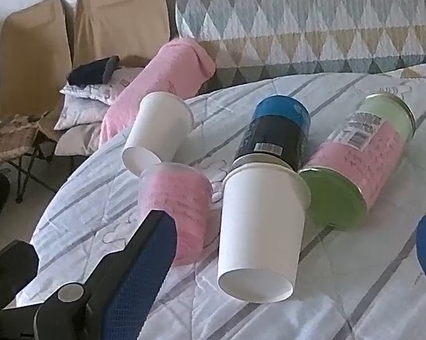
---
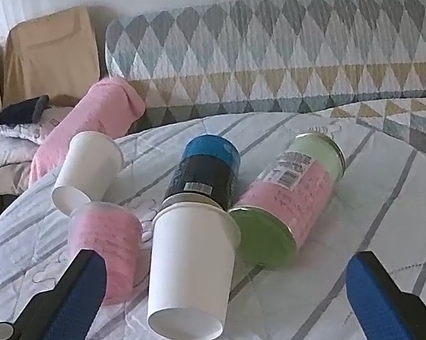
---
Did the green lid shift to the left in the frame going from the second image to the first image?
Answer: no
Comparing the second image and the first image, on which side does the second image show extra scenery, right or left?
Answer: right
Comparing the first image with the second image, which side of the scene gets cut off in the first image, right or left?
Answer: right
